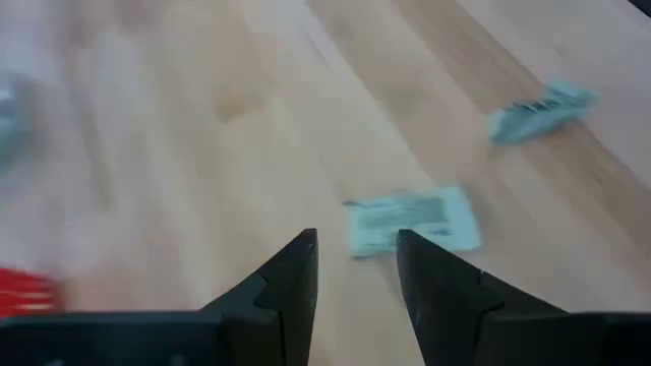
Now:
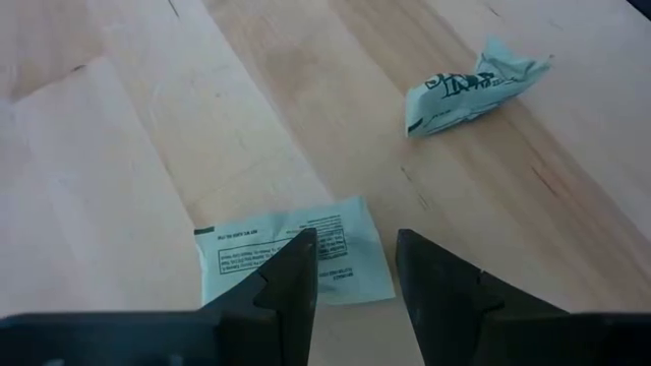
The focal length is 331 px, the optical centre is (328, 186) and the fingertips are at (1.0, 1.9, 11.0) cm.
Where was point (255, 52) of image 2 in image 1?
[378, 87]
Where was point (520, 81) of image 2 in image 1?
[577, 107]
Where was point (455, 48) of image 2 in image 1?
[527, 81]
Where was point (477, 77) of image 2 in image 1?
[544, 105]
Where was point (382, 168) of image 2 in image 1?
[472, 166]
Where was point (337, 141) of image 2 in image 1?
[439, 148]
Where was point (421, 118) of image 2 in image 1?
[501, 132]
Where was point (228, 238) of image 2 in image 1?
[365, 209]
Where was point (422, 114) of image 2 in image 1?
[502, 130]
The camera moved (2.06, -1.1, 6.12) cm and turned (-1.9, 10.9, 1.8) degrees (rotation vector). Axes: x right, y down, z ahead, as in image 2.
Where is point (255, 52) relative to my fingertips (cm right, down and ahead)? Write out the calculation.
Same point in image 1: (378, 87)
Lens distortion: small
With the camera's turn undone = (378, 87) rotated by (1.9, -10.9, -1.8) degrees = (312, 75)
Disparity in x = 312 - 255 = 57 px
Pixels from centre = 312 - 328 = -16 px
Depth = (focal length * move right - pixels from centre * move ahead) / disparity = (331 * 2.06 - (-16) * 6.12) / 57 = (681.86 - (-97.92)) / 57 = 779.78 / 57 = 13.7 cm
Right of the camera = (x - centre x) * depth / focal length = (255 - 328) * 13.7 / 331 = -3.0 cm
Down from the camera = (y - centre y) * depth / focal length = (52 - 186) * 13.7 / 331 = -5.5 cm
Offset = (right, down, depth) - fingertips = (-3.0, -5.5, 13.7) - (1.0, 1.9, 11.0) = (-4.0, -7.4, 2.7) cm
Between the fingers? no
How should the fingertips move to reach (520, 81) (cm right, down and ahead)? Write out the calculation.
Same point in image 1: (577, 107)
Lens distortion: small, but there's too little parallax to triangulate reliably
Depth: about 10.9 cm
Right of the camera = (x - centre x) * depth / focal length = (520 - 328) * 10.9 / 331 = 6.3 cm
Down from the camera = (y - centre y) * depth / focal length = (81 - 186) * 10.9 / 331 = -3.5 cm
Offset = (right, down, depth) - fingertips = (6.3, -3.5, 10.9) - (1.0, 1.9, 11.0) = (5.3, -5.4, -0.1) cm
Between the fingers? no
